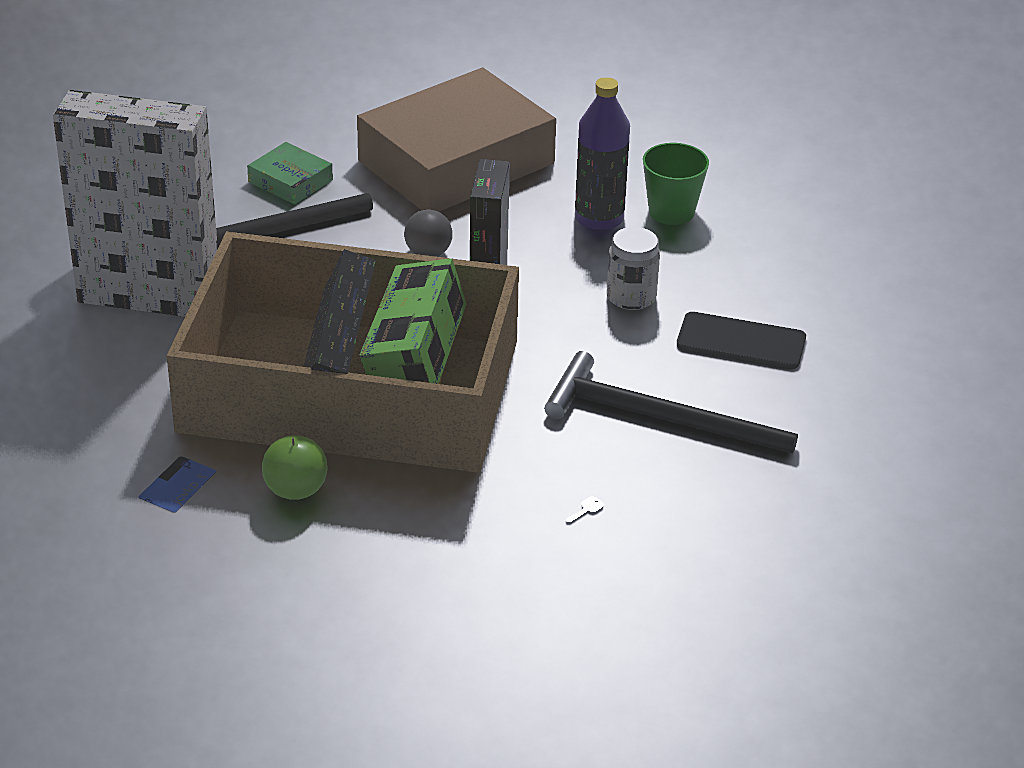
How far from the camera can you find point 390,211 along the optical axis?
9.916ft

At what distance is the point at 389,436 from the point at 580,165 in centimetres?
56.5

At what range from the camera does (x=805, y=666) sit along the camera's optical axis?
7.767 ft

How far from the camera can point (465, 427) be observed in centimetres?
256.1

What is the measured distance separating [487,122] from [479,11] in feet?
1.500

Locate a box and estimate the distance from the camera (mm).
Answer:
(340, 314), 2591 mm

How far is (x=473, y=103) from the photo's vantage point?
10.170 ft

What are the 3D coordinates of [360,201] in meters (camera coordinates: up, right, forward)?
(0.253, -0.210, 3.000)

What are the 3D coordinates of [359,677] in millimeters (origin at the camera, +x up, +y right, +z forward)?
(-317, -165, 2341)

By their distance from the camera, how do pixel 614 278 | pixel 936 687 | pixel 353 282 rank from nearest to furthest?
pixel 936 687, pixel 353 282, pixel 614 278

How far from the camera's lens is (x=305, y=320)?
2821 mm

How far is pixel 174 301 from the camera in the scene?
9.227ft

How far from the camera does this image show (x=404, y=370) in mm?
2568

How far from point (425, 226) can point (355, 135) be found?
1.102 ft

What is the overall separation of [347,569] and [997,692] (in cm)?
73.4

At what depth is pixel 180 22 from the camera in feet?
11.195

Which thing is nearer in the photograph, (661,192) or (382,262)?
(382,262)

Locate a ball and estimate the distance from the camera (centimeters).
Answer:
(428,233), 289.3 centimeters

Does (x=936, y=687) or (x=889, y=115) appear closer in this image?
(x=936, y=687)
